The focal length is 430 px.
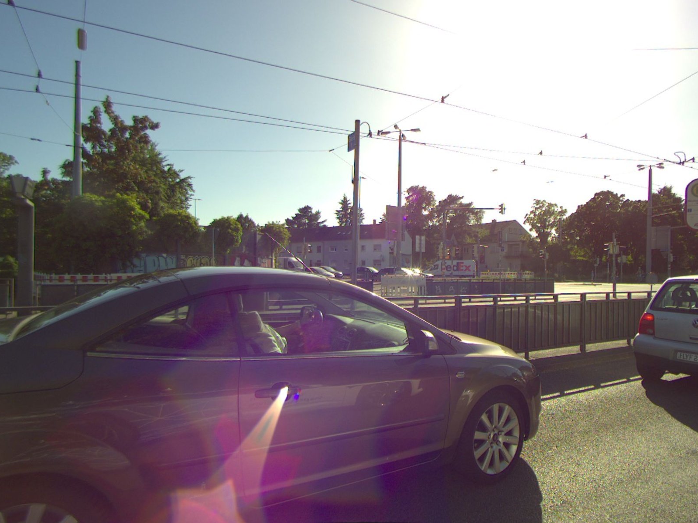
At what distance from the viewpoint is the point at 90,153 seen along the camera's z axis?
76.2ft

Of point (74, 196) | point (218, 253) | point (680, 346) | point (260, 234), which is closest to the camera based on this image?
point (680, 346)

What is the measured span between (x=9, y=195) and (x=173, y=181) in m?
41.4

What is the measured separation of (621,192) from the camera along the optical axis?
248ft

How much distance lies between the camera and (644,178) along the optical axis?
155 feet

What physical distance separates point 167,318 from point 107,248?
785 inches

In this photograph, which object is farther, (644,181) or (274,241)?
(644,181)

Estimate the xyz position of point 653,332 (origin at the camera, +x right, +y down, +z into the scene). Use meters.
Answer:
(3.98, 0.89, 5.40)

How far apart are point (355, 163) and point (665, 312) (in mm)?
4344

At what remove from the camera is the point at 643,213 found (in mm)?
58243

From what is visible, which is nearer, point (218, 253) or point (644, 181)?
point (218, 253)

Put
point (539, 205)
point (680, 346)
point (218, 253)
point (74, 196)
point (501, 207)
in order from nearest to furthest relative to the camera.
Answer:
point (680, 346) → point (74, 196) → point (218, 253) → point (501, 207) → point (539, 205)

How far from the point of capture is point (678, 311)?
519cm

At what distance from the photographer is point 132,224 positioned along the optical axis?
2166cm

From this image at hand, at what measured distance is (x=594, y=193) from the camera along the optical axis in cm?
6702

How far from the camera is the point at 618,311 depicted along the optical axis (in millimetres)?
7809

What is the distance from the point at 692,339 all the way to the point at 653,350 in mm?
470

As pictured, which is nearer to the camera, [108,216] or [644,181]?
[108,216]

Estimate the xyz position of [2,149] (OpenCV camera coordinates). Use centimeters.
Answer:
(-2992, -930, 3888)

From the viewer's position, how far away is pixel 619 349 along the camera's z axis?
7149 mm

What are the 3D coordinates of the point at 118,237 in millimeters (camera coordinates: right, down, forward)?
(-10736, -1057, 20634)

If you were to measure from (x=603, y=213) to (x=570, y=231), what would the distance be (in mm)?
6246

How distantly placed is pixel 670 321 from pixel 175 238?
72.1ft
